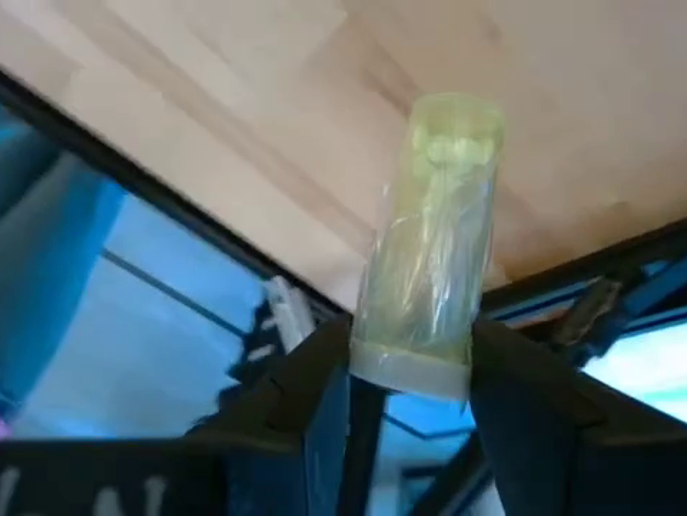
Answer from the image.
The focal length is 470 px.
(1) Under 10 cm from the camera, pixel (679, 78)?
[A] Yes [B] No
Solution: [B] No
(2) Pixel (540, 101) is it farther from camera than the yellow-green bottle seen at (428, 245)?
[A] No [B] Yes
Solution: [B] Yes
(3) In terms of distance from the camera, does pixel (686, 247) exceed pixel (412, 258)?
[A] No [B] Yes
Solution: [B] Yes
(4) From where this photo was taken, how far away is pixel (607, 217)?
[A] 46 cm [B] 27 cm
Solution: [B] 27 cm
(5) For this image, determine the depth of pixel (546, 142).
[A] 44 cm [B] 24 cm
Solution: [B] 24 cm
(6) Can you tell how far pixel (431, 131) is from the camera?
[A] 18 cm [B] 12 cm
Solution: [B] 12 cm
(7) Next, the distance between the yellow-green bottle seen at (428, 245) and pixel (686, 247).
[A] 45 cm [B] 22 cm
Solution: [B] 22 cm
